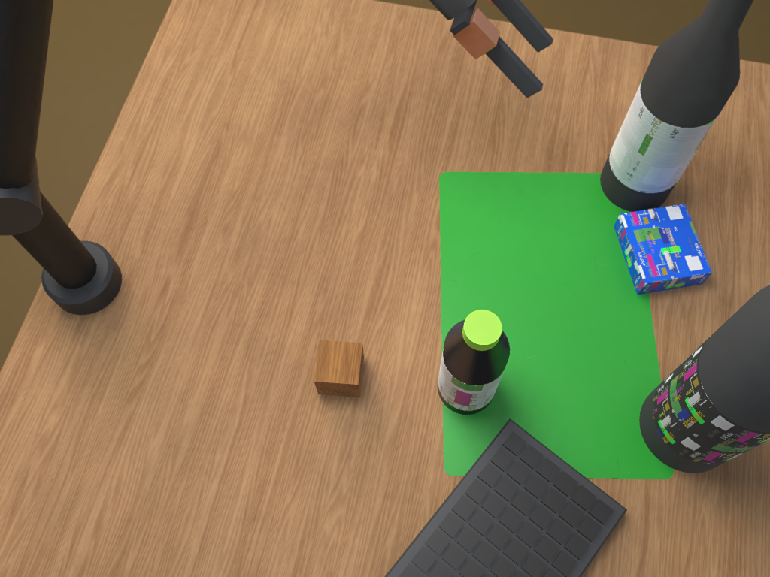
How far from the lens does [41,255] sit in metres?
0.681

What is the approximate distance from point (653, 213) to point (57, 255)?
589mm

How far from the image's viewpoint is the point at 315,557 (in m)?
0.672

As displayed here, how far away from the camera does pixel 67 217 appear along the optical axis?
1.917 metres

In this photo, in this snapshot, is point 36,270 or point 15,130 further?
point 36,270

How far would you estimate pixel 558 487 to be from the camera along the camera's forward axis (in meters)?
0.677

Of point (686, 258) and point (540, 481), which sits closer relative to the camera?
point (540, 481)

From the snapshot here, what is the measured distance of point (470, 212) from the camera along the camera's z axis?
817 millimetres

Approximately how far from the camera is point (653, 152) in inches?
28.35

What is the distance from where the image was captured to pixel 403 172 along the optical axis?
84.1 centimetres

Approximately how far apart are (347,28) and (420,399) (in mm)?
479

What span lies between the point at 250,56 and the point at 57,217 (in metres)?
0.351

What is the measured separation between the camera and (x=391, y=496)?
693mm

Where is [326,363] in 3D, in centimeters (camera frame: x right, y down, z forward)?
(-5.5, 7.0, 70.4)

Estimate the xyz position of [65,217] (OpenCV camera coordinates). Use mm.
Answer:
(-815, -181, 1917)

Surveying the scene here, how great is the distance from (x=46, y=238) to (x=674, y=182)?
24.06 inches

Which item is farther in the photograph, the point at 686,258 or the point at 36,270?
the point at 36,270
